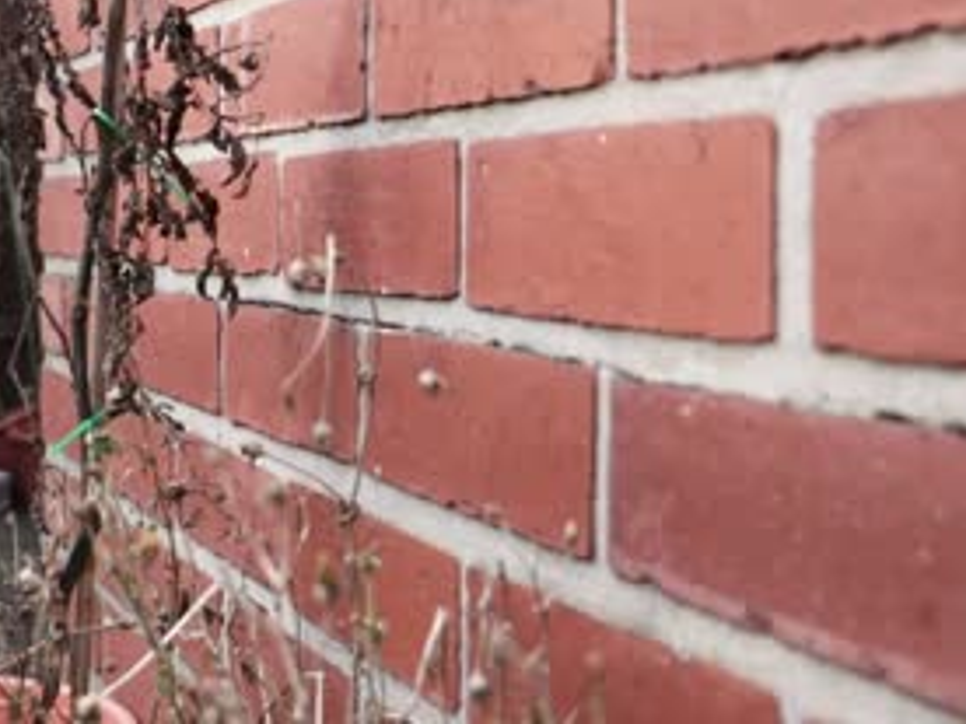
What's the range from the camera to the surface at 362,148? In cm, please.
99.9
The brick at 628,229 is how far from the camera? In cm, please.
87.5
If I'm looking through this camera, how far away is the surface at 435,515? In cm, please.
95.2
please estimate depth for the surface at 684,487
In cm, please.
85.9
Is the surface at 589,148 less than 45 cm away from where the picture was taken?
nope
